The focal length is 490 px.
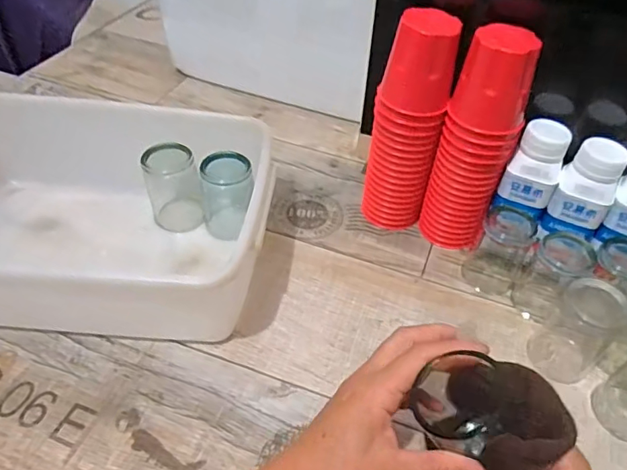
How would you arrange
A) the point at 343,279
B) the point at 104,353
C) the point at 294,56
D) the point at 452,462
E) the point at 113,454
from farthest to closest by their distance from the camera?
the point at 294,56 > the point at 343,279 > the point at 104,353 > the point at 113,454 > the point at 452,462

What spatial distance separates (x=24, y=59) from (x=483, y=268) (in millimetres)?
866

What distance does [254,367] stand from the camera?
15.99 inches

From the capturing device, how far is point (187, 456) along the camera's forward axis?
0.35m

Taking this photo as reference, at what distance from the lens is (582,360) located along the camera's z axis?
1.357 feet

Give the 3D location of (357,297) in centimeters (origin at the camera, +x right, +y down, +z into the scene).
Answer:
(4.2, 5.9, 45.8)

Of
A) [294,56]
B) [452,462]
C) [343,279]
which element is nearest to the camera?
[452,462]

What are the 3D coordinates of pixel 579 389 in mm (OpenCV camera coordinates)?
(225, 130, 398)

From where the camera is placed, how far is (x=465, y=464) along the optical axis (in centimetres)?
24.1

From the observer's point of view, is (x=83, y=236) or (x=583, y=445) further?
(x=83, y=236)

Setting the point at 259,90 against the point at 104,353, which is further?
the point at 259,90

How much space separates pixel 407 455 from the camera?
25.6 cm

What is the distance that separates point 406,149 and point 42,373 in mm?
363

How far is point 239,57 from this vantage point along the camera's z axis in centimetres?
66.5

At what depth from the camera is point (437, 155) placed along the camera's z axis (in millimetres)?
464

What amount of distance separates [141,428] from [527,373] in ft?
0.90

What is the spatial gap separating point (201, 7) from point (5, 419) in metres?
0.50

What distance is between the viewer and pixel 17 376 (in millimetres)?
396

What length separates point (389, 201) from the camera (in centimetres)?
51.0

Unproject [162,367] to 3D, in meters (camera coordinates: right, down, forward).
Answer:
(-0.121, 0.107, 0.403)

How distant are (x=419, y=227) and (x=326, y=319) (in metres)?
0.15

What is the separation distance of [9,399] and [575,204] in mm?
486

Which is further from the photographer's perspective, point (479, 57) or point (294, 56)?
point (294, 56)
